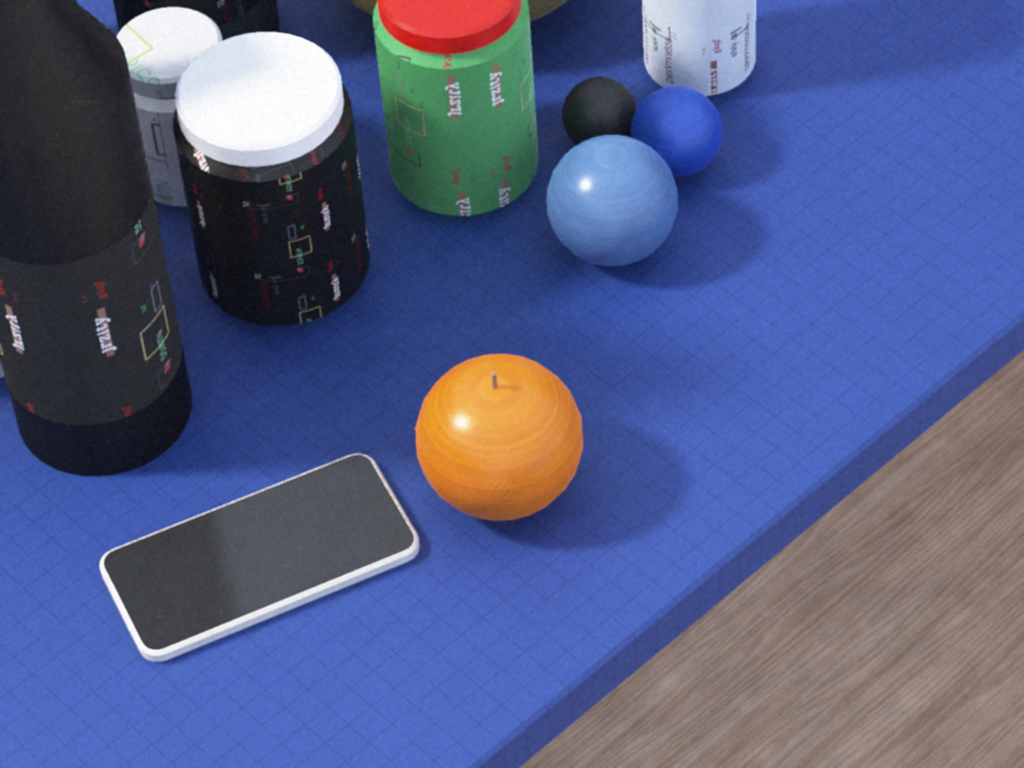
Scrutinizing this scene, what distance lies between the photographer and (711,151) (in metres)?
1.74

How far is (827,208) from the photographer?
1746 millimetres

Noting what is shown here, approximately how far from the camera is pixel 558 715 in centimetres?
156.5

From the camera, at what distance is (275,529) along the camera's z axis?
63.71 inches

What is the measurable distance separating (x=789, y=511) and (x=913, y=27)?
339mm

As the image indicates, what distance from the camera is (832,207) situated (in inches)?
68.75

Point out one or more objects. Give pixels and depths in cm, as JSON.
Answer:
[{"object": "phone", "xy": [258, 557], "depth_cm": 160.8}]

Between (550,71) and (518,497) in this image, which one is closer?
(518,497)

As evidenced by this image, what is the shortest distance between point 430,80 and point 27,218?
25.1 cm

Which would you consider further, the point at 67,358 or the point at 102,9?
the point at 102,9

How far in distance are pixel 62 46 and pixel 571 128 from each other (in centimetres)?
36.9

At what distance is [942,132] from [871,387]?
0.593ft

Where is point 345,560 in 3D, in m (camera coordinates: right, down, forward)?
(-0.079, 0.084, 1.604)

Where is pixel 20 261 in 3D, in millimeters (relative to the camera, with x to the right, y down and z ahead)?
(-225, -56, 1539)

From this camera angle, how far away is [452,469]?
1.58 metres

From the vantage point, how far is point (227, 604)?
1.59 meters

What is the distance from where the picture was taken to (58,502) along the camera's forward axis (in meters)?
1.65
